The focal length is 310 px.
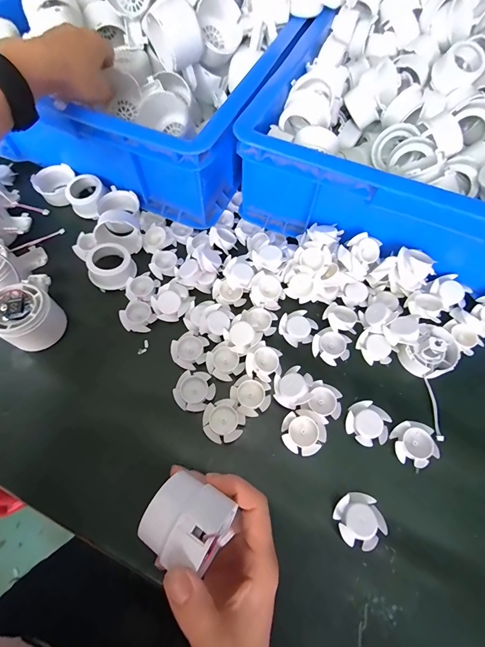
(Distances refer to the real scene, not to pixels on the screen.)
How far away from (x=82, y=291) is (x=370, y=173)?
338 mm

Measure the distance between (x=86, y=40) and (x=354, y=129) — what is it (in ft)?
1.09

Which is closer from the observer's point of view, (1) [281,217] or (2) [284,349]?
(2) [284,349]

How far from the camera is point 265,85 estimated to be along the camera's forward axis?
347mm

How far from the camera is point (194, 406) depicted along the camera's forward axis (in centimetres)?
30.5

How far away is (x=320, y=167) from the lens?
305 millimetres

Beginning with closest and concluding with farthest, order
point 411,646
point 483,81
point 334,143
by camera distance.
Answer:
point 411,646
point 334,143
point 483,81

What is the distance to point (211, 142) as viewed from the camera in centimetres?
30.6

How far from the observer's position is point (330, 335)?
13.52 inches

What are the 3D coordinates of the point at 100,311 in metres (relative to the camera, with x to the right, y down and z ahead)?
(-0.163, -0.013, 0.352)

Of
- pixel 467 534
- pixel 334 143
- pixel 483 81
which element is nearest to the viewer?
pixel 467 534

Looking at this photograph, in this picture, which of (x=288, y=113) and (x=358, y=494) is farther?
(x=288, y=113)

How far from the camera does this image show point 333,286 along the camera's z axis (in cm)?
35.3

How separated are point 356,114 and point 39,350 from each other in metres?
0.48

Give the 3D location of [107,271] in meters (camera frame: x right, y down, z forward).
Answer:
(-0.155, -0.060, 0.353)

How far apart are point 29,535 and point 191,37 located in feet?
3.93

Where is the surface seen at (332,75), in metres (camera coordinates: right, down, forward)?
(0.109, -0.303, 0.374)

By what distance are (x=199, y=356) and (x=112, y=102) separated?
13.18 inches

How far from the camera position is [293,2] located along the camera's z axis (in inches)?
15.68

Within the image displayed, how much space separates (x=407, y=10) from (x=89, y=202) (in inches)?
18.98

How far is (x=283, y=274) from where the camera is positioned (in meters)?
0.36

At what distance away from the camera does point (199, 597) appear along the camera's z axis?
6.87 inches

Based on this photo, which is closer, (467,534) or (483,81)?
(467,534)
